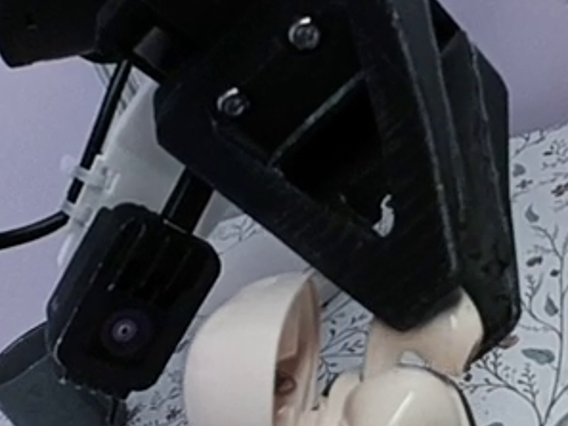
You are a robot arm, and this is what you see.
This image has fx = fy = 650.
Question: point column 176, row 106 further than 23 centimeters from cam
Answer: Nope.

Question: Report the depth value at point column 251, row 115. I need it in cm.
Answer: Depth: 13.8 centimeters.

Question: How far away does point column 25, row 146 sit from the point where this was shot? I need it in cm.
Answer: It's about 76.1 centimeters away.

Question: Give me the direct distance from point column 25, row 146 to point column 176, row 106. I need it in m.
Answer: Looks like 0.685 meters.

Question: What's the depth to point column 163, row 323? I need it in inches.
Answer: Roughly 7.2 inches from the viewpoint.

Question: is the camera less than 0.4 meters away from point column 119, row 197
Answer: Yep.

